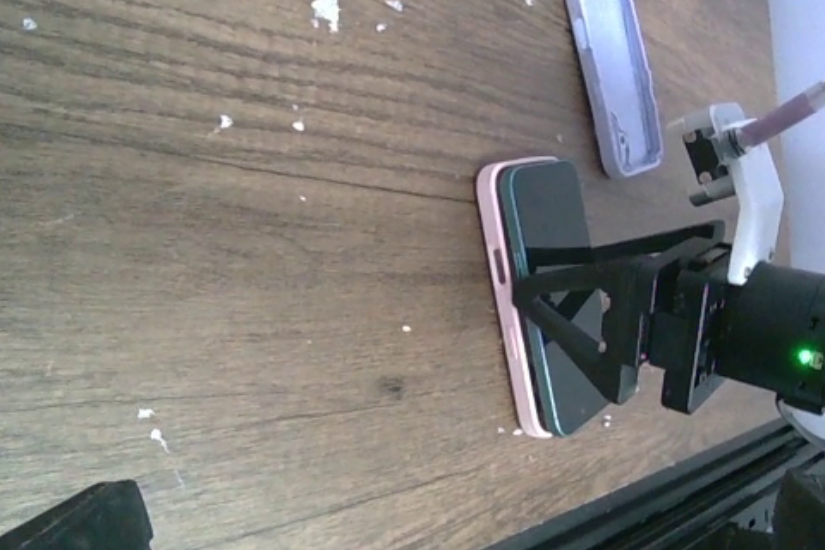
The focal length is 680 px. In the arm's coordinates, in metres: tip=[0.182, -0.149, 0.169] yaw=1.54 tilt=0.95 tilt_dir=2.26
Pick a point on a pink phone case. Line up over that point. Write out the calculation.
Pink phone case: pixel (488, 179)
Going straight down, the gripper lands at: (77, 435)
Error right in the image ≈ 0.188 m
Error up in the image ≈ 0.116 m
Image right, in the arm's axes = (cos(yaw), sin(yaw)) = (cos(1.54), sin(1.54)) = (0.031, 1.000)
Image up, in the arm's axes = (-sin(yaw), cos(yaw)) = (-1.000, 0.031)
Move = error right × image right + error up × image up = 0.188 × (0.031, 1.000) + 0.116 × (-1.000, 0.031) = (-0.110, 0.192) m
Goal = tip + move = (0.182, -0.149) + (-0.110, 0.192) = (0.072, 0.043) m
Distance to move = √((-0.110)² + 0.192²) = 0.221 m
Lined up before the move (within 0.02 m)? 0.221 ≥ 0.02, so no
